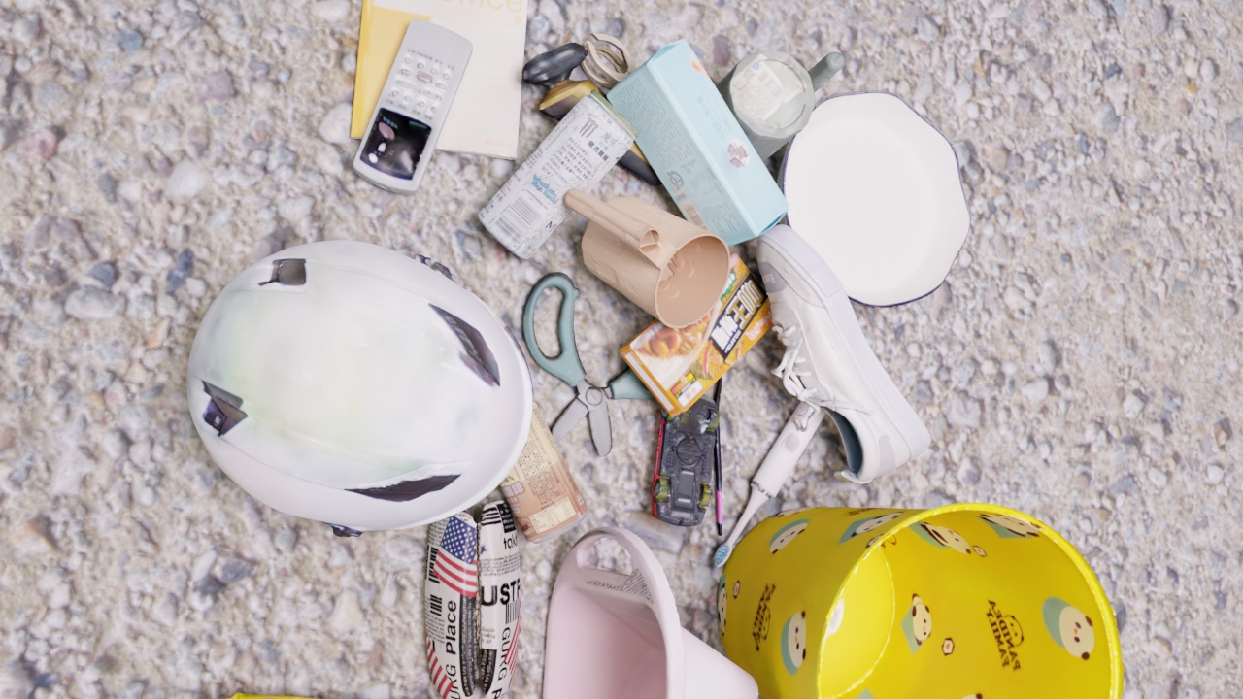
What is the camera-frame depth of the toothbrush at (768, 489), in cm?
82.2
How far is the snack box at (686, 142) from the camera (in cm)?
76.9
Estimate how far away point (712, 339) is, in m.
0.782
